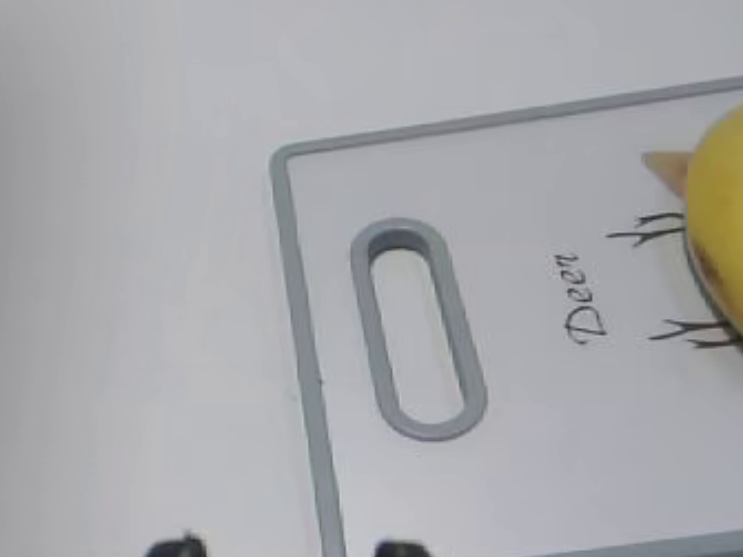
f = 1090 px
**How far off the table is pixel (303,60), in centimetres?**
approx. 0.0 cm

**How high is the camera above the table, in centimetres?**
approx. 33.3 cm

